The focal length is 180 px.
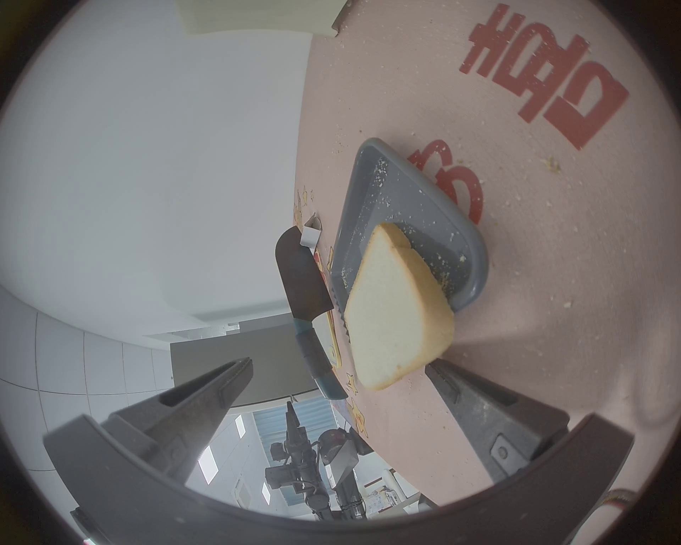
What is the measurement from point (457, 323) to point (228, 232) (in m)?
0.66

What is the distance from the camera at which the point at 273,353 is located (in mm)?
1084

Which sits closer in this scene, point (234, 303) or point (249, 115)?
point (249, 115)

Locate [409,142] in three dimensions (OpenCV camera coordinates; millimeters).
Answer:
(38, -70, 84)

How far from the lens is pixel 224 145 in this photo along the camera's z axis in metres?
0.31

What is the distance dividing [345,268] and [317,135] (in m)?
0.20

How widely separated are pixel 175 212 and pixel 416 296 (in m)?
0.63

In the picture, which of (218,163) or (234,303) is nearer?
(218,163)

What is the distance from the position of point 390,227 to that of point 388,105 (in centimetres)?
8.1

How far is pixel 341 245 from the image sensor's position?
177 mm

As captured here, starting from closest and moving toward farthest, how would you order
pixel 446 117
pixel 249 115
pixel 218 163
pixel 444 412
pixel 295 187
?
pixel 446 117
pixel 444 412
pixel 249 115
pixel 218 163
pixel 295 187

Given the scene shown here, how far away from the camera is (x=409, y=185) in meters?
0.09

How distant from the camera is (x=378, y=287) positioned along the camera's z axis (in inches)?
3.87

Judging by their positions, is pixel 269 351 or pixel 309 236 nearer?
pixel 309 236

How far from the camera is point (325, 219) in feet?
0.80

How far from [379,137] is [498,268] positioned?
10.7cm

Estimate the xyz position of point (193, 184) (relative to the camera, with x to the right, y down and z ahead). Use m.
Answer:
(-0.368, -0.215, 0.357)

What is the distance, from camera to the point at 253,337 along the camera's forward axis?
109.6cm

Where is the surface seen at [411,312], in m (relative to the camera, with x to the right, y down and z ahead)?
(0.030, 0.017, 0.073)

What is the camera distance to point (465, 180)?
0.202 feet

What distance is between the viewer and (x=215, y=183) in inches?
15.02

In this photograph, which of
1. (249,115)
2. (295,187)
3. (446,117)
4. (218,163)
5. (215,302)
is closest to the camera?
(446,117)

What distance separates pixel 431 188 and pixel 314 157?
0.813 feet
